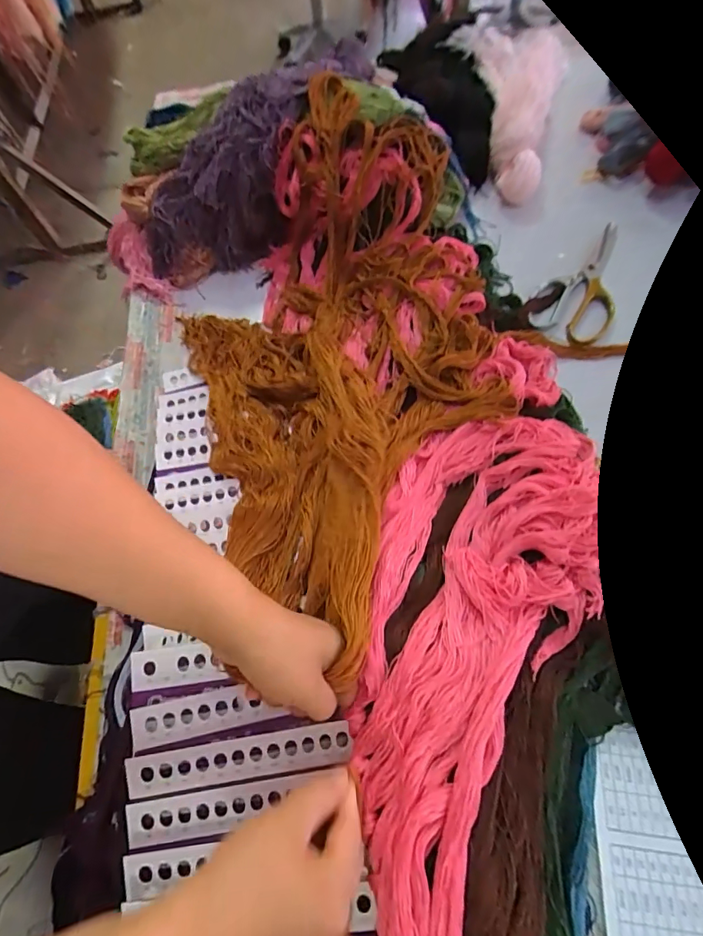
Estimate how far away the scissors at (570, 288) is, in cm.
57.5
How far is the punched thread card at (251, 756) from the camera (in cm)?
33.6
